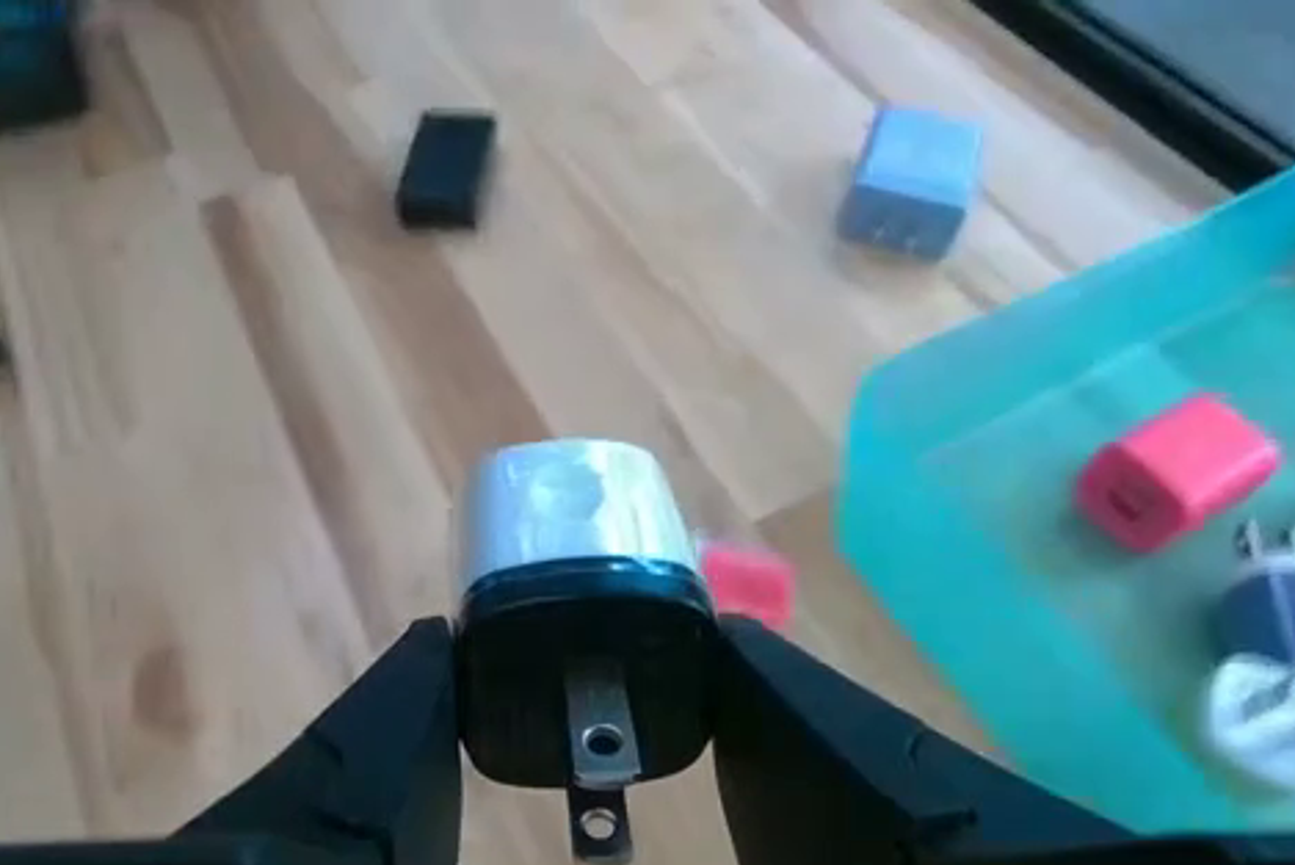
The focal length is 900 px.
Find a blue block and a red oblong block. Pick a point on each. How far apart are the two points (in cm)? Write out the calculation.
Blue block: pixel (912, 194), depth ≈ 34.8 cm
Red oblong block: pixel (1194, 457), depth ≈ 26.9 cm
Gap in the image plane ≈ 11.8 cm
Depth gap = 34.8 - 26.9 = 7.9 cm
Distance = sqrt(gap in the image plane^2 + depth gap^2) = sqrt(11.8^2 + 7.9^2) = 14.2 cm
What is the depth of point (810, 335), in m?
0.35
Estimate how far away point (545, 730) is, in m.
0.10
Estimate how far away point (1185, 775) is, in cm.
20.0
